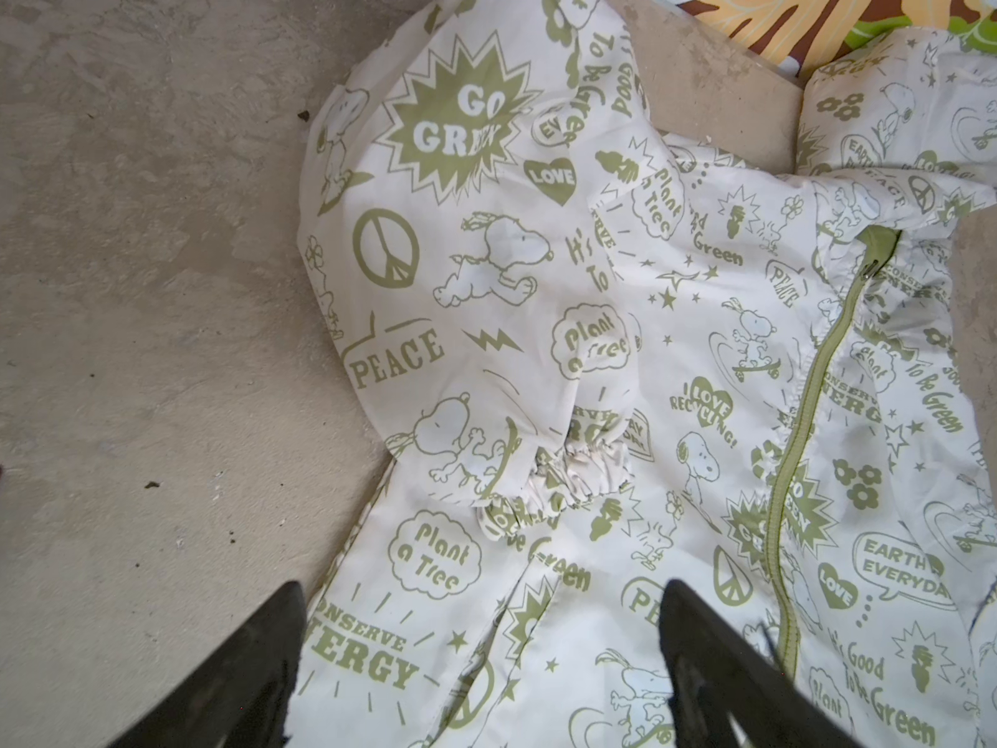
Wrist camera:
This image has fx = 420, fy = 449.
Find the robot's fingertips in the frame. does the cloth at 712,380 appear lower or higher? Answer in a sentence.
The cloth at 712,380 is higher in the frame.
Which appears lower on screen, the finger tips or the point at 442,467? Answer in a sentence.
In the picture, the finger tips appear lower than the point at 442,467.
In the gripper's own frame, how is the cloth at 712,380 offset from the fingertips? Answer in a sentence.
The TCP reaches the cloth at 712,380 after a tool-frame translation of 16.1 cm to the right, 5.1 cm down and 19.7 cm forward.
